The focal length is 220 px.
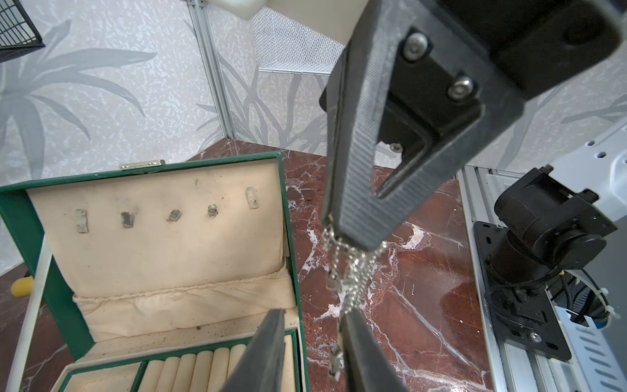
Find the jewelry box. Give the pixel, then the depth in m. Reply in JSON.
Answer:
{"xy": [64, 305], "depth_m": 0.211}

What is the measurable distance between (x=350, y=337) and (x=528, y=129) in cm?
63.9

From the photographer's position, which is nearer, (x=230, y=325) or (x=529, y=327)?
(x=230, y=325)

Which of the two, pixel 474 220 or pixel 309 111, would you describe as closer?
pixel 474 220

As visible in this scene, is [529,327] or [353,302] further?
[529,327]

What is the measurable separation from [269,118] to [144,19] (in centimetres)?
36.0

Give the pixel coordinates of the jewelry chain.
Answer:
(353, 268)

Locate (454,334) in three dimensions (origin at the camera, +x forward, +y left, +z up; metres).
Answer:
(0.274, -0.177, -0.163)

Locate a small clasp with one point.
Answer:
[335,359]

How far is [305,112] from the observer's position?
2.184ft

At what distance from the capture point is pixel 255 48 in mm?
618

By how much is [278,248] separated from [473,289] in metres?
0.291

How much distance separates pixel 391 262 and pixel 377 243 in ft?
1.054

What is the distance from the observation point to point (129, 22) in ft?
1.607

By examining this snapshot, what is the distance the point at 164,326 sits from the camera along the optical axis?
235mm

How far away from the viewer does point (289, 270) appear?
0.244m

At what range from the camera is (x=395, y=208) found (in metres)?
0.070

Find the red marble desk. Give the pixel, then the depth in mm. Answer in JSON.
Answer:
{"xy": [424, 271], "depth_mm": 342}

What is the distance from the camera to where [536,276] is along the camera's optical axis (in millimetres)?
279

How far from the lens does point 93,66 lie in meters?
0.449

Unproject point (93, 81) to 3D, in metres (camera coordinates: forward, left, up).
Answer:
(0.453, 0.452, 0.219)
